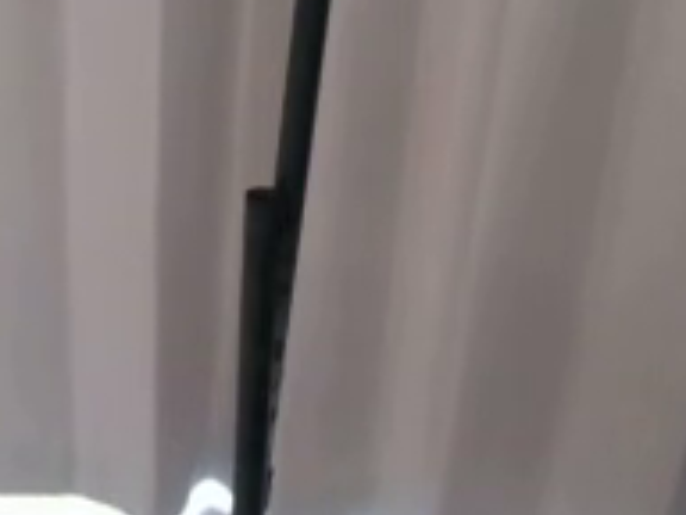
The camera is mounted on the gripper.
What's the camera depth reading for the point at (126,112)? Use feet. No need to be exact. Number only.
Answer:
4
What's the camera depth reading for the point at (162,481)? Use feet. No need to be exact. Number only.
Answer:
5
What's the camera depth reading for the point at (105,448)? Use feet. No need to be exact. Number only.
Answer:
5
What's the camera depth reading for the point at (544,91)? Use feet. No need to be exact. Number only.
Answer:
4
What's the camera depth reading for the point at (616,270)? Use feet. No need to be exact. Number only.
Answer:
4
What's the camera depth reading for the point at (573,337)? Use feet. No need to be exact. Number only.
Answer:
4
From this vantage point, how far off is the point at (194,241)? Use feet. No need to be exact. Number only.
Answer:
4
